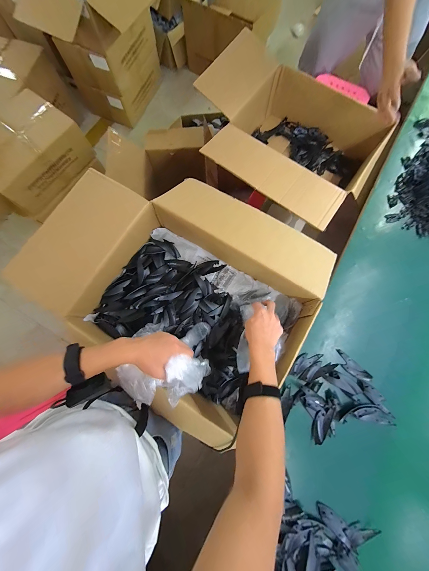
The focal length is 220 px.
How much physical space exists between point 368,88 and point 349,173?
450 mm

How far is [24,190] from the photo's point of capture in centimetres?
112.9

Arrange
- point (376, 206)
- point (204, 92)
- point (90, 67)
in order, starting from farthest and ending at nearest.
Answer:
point (90, 67), point (204, 92), point (376, 206)

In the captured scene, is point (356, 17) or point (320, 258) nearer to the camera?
point (320, 258)

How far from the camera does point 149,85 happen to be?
165.4 centimetres

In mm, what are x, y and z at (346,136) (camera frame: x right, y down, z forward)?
(577, -651, 947)

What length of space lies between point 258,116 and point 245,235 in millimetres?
723

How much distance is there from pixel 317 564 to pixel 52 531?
609 mm

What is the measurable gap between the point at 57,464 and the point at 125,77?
6.304 ft

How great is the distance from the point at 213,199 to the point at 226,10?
1901mm

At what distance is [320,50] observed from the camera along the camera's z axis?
1061 mm

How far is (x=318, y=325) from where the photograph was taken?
611 millimetres

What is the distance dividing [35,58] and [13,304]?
1420 millimetres

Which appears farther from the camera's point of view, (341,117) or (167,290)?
(341,117)

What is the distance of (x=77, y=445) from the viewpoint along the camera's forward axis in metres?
0.28

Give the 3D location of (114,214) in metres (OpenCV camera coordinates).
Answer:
(-0.296, -0.212, 0.644)

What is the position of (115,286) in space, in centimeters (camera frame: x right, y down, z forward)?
(-27.7, 0.4, 60.6)

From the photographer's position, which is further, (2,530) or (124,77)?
(124,77)

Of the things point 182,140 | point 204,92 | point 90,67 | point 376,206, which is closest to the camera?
point 376,206

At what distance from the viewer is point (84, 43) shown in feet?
3.79

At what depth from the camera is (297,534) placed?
0.49 meters

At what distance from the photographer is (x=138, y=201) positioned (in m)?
0.64

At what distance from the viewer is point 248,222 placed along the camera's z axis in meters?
0.63
